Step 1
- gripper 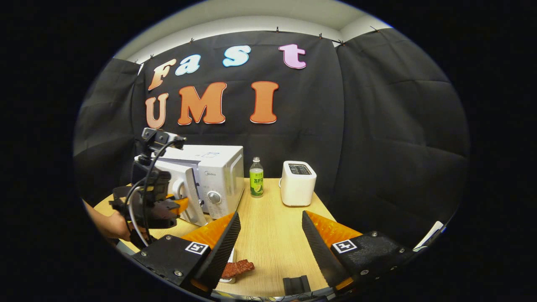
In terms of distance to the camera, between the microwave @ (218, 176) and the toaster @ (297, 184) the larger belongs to the toaster.
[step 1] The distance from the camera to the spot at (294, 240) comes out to 31.0 centimeters.
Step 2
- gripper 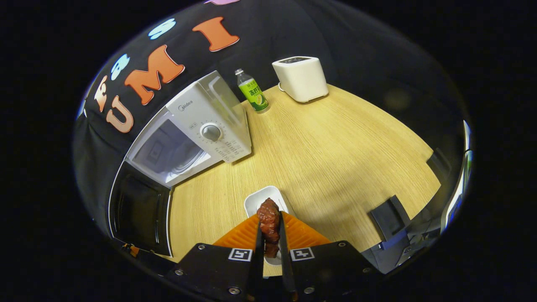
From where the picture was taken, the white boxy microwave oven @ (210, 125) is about 24.0 centimeters away.
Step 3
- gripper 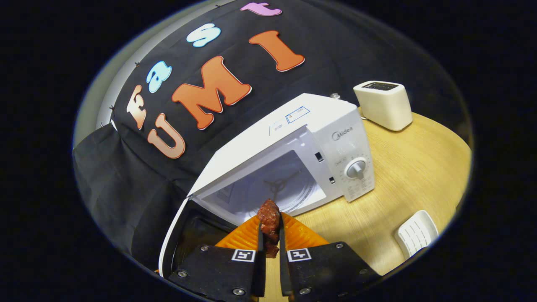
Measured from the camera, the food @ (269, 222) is 10.7 centimeters away.
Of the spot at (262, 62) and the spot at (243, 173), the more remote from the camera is the spot at (262, 62).
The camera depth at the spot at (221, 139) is 62.0 centimeters.
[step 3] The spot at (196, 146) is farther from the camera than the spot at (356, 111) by 47.8 centimeters.
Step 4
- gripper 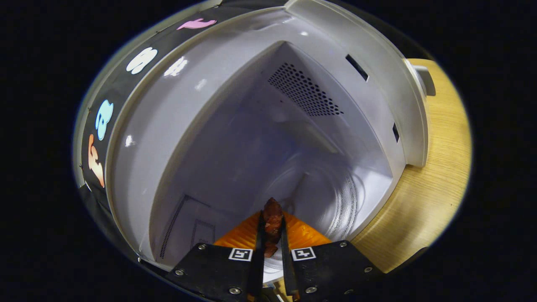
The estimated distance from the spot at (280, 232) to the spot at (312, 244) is 3.3 centimeters.
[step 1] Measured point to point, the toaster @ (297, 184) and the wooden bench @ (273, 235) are 22.4 centimeters apart.
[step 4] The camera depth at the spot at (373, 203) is 9.9 centimeters.
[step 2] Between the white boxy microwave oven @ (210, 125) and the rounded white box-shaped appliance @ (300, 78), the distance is 27.1 centimeters.
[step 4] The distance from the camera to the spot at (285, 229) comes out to 9.5 centimeters.
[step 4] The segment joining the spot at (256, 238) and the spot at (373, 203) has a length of 12.3 centimeters.
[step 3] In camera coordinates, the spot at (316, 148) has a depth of 19.6 centimeters.
